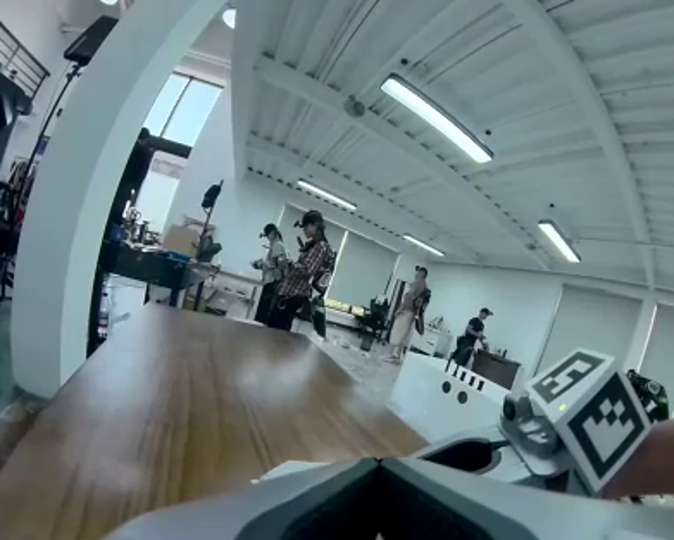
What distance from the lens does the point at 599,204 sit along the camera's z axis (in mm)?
2132

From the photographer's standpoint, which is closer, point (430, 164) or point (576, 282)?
point (430, 164)

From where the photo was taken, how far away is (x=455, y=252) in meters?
4.69

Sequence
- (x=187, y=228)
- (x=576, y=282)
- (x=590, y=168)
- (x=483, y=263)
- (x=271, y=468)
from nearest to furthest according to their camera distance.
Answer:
1. (x=271, y=468)
2. (x=590, y=168)
3. (x=576, y=282)
4. (x=483, y=263)
5. (x=187, y=228)

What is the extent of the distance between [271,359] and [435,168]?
3.00 metres

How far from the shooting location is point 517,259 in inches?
167.27

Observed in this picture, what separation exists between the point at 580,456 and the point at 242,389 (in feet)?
1.62

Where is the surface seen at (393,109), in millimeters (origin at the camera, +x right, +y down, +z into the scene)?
(542, -1678, 2538)

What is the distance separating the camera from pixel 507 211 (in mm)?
3337

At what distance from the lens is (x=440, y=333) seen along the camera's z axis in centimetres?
467.5

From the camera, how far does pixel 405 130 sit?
9.169 feet

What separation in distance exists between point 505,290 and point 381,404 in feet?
15.88

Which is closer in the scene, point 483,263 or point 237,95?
point 237,95

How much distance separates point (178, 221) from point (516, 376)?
24.415 feet

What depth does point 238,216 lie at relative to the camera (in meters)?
5.73

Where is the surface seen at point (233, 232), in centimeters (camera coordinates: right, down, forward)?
(-227.1, -87.5, 571.9)

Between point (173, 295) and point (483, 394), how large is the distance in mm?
2181

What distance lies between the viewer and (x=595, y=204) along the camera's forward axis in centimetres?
216.9

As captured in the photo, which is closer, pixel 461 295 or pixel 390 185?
pixel 390 185

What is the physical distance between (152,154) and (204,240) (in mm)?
4637

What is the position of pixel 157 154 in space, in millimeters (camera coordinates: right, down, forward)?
(-4148, -2807, 5504)

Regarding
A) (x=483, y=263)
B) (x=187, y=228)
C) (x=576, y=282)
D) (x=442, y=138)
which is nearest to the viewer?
(x=442, y=138)

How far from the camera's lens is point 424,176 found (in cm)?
358.4
